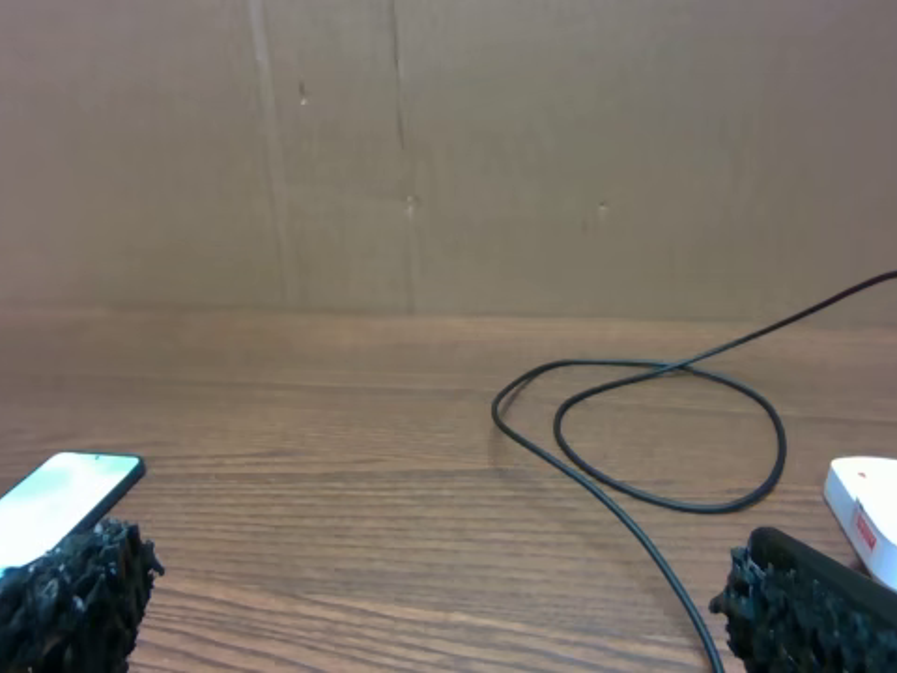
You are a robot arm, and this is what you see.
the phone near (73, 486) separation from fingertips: 0.400 metres.
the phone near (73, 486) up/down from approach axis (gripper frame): Down by 0.187 metres.
